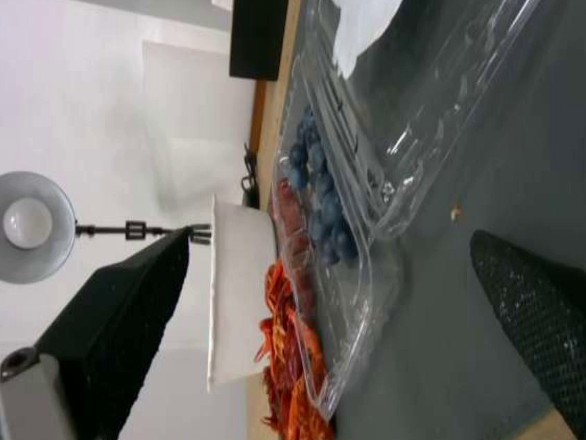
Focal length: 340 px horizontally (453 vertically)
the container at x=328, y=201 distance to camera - 22.0 centimetres
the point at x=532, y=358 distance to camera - 8.8 centimetres
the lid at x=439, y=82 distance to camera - 14.7 centimetres
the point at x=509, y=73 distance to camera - 11.2 centimetres
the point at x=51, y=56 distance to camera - 64.7 centimetres
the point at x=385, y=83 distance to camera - 19.3 centimetres
